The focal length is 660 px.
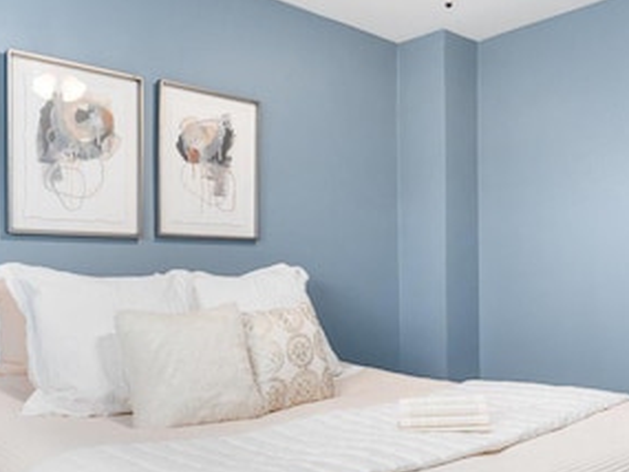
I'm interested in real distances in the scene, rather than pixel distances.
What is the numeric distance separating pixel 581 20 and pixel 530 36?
30cm

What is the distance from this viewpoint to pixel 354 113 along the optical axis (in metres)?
3.76

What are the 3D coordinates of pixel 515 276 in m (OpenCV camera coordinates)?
(1.17, 0.24, 3.72)

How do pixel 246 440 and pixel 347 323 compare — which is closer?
pixel 246 440

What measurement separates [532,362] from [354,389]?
5.47 ft

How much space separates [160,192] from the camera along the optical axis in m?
2.92

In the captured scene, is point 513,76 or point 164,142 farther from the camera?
point 513,76

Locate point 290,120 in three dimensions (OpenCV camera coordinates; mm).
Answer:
(-112, -581, 3456)

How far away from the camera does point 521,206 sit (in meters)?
3.72

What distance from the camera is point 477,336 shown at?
3.87m

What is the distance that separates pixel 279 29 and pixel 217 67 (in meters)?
0.46

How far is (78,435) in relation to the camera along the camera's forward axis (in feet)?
5.41

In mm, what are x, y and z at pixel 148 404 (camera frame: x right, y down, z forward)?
(-457, 477, 1840)

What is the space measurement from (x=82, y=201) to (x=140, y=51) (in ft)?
2.33

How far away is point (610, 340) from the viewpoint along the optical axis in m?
3.29

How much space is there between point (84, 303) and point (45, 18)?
3.93 ft

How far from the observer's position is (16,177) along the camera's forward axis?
2540 mm

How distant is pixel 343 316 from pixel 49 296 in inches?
69.4

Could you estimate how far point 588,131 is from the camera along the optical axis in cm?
345

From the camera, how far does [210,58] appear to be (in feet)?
10.4

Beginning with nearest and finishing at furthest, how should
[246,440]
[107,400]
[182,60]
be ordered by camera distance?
1. [246,440]
2. [107,400]
3. [182,60]

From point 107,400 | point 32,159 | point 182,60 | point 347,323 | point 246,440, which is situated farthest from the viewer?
point 347,323

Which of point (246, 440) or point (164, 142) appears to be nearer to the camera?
point (246, 440)
